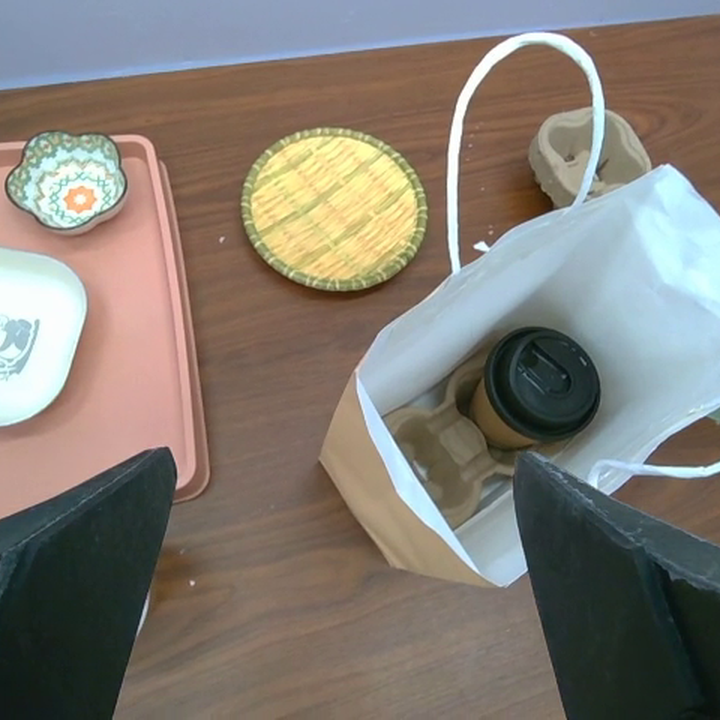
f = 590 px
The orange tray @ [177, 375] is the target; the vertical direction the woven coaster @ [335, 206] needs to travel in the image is down.
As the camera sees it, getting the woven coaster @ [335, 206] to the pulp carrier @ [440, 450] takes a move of 9.3 cm right, 22.8 cm down and 9.3 cm back.
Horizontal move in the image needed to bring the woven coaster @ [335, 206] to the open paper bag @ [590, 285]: right.
